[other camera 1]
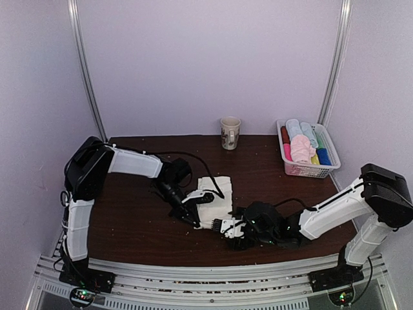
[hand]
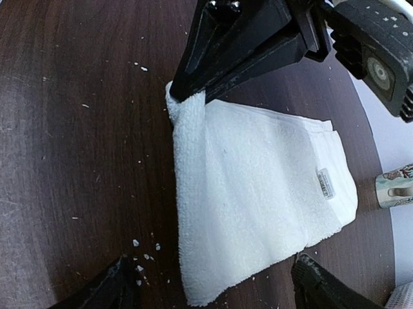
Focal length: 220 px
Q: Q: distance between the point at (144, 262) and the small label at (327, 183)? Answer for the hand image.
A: 0.194 m
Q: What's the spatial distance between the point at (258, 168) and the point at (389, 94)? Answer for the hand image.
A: 0.109 m
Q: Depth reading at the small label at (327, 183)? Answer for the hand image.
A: 0.211 m
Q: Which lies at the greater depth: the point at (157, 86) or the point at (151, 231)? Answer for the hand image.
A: the point at (157, 86)
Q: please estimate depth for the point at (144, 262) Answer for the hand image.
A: 0.108 m
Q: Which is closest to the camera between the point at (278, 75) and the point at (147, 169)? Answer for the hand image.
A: the point at (147, 169)
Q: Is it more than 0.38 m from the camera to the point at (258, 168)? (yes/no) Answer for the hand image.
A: no
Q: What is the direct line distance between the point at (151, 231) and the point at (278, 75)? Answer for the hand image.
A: 0.222 m
